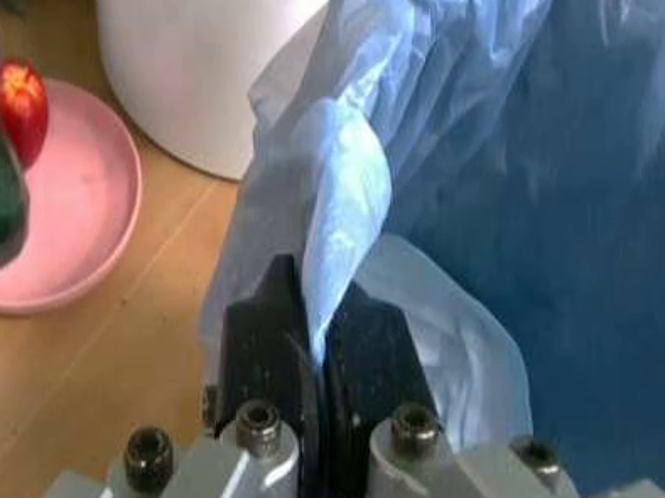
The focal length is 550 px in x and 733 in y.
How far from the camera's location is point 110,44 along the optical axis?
0.57 m

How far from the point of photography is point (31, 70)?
0.49 meters

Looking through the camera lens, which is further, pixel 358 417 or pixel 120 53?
pixel 120 53

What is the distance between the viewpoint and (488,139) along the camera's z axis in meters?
0.22

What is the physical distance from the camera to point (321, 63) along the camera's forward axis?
5.43 inches

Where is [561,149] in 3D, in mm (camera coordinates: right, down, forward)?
(85, -28, 219)

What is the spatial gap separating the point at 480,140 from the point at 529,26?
4.6cm

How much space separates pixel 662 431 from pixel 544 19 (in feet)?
0.52

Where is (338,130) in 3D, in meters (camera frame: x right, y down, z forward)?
(0.001, -0.018, 0.114)

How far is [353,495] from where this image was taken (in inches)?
3.86

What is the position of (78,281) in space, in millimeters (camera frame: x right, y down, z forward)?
(-236, 22, 482)

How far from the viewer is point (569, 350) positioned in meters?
0.27

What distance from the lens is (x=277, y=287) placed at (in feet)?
0.39

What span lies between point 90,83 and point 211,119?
0.559 feet

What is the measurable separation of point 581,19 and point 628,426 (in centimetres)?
15.3

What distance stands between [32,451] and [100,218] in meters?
0.18

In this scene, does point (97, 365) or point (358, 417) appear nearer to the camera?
point (358, 417)

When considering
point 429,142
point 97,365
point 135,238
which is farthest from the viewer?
point 135,238

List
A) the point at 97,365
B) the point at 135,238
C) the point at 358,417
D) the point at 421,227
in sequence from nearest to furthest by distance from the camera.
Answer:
1. the point at 358,417
2. the point at 421,227
3. the point at 97,365
4. the point at 135,238

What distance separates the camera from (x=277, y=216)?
5.31 inches

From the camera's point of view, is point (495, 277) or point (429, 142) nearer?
point (429, 142)

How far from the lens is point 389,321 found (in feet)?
0.38

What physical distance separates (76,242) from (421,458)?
49.0cm
